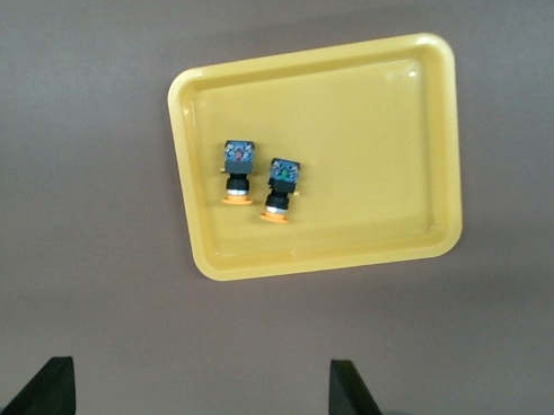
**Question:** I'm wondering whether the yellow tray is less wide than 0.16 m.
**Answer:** No.

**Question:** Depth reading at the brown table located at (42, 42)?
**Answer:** 0.546 m.

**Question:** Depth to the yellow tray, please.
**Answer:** 0.543 m.

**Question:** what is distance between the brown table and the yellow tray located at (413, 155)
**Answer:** 0.487 m.

